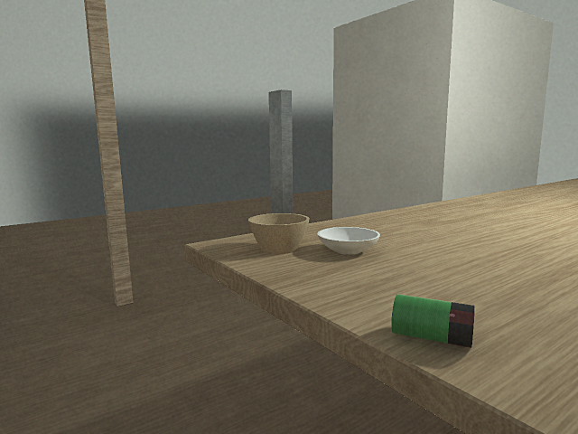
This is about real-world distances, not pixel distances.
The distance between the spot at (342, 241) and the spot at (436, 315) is 9 inches.
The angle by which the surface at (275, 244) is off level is 65°.
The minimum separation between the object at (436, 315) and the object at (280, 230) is 9 inches.
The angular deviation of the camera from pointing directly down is 79°.
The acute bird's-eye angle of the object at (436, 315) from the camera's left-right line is 25°.
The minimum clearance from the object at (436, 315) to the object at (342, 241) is 8 inches.
